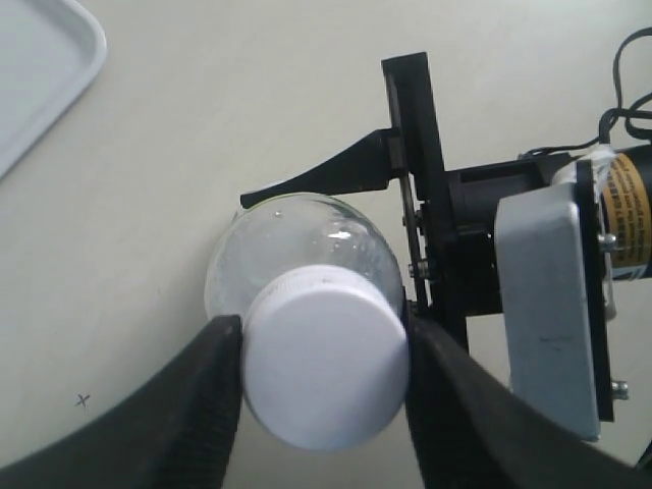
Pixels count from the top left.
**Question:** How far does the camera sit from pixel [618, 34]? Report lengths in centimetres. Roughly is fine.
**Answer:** Maybe 37cm.

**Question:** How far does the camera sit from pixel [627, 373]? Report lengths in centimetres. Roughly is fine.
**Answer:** Maybe 34cm.

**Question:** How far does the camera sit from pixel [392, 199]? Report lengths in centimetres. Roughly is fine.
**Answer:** Maybe 34cm.

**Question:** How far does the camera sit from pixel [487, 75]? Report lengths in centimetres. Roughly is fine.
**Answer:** Maybe 36cm.

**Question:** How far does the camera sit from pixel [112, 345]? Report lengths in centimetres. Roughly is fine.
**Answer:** Maybe 31cm.

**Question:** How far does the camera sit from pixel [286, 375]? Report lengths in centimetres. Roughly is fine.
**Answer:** Maybe 9cm.

